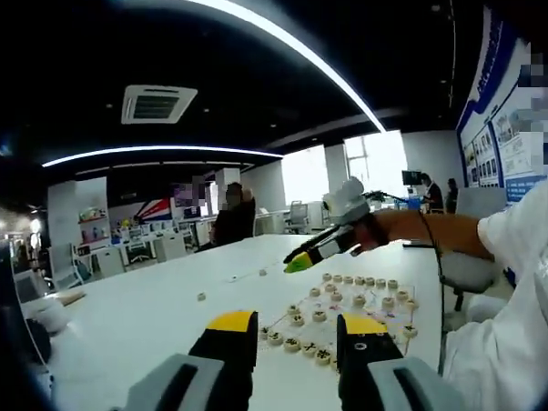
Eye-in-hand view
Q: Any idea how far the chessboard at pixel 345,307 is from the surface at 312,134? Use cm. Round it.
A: About 469 cm.
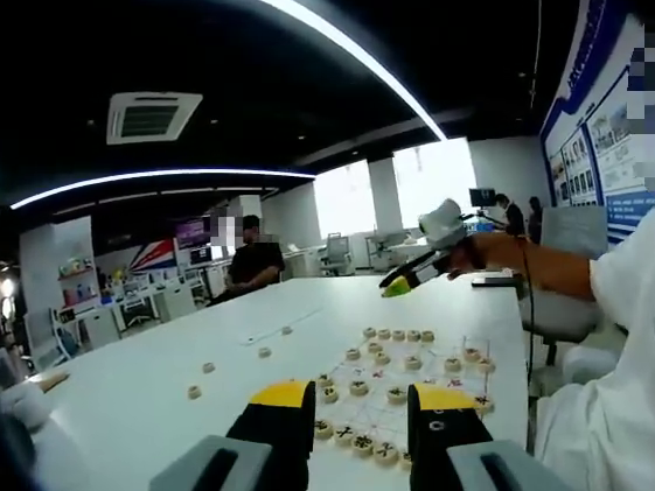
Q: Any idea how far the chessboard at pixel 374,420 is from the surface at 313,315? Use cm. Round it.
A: About 48 cm.
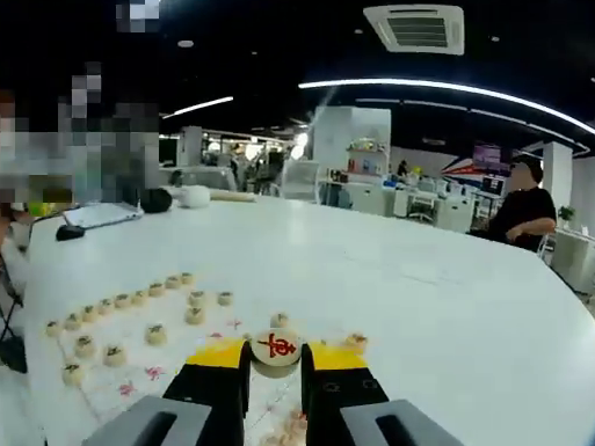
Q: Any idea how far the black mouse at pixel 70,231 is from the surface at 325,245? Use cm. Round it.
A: About 70 cm.
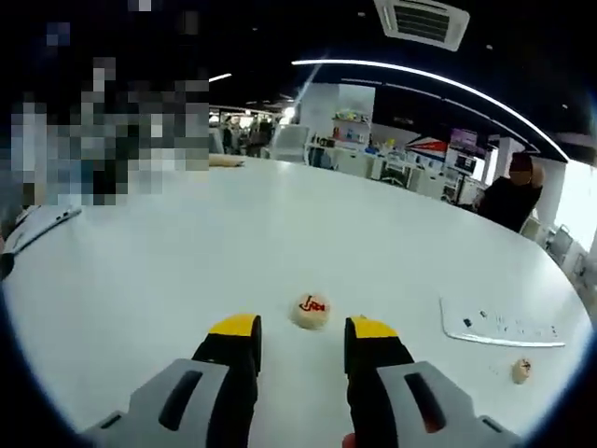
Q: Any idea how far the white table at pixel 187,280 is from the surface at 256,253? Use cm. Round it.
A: About 8 cm.
